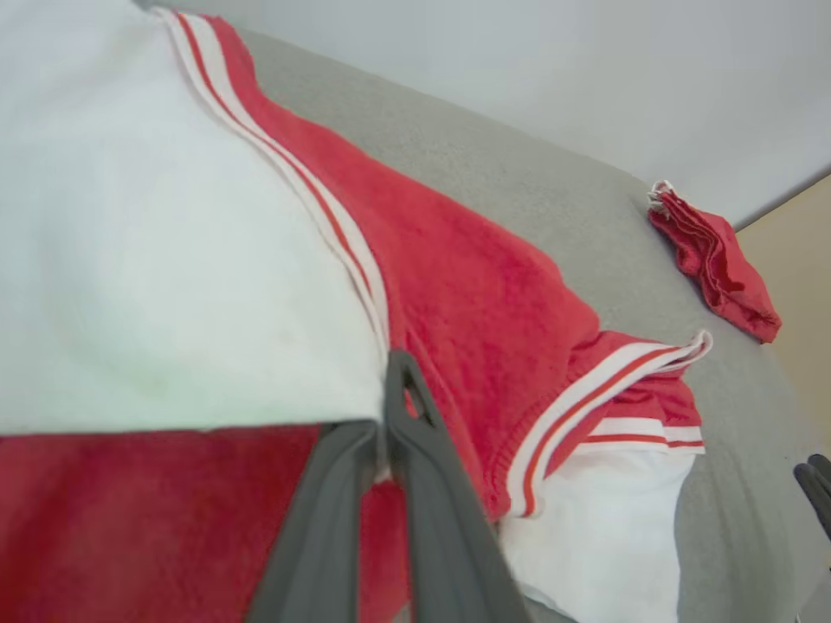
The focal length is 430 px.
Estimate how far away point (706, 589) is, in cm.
22.1
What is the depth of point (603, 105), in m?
0.652
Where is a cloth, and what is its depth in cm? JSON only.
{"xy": [712, 262], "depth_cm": 39.6}
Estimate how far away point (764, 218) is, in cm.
110.0
